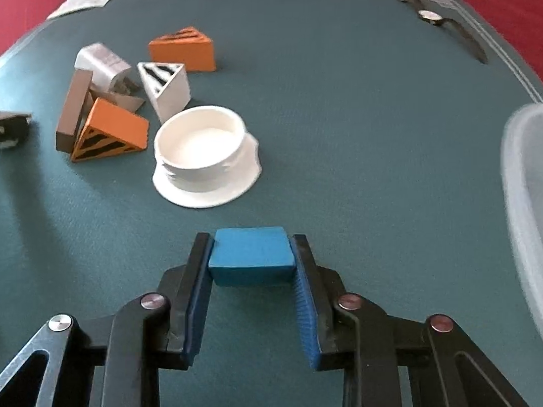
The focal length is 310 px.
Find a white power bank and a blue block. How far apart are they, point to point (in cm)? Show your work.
White power bank: pixel (102, 64), depth ≈ 22.6 cm
Blue block: pixel (251, 256), depth ≈ 10.6 cm
Difference across the image ≈ 16.4 cm
Depth difference = 22.6 - 10.6 = 12.0 cm
Distance = √(difference across the image² + depth difference²) = √(16.4² + 12.0²) = 20.3 cm
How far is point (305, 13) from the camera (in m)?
0.334
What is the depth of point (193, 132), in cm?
18.6
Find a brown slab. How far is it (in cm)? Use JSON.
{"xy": [74, 112], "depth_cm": 19.3}
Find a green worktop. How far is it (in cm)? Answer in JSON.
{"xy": [349, 132], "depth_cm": 19.4}
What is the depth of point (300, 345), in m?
0.114
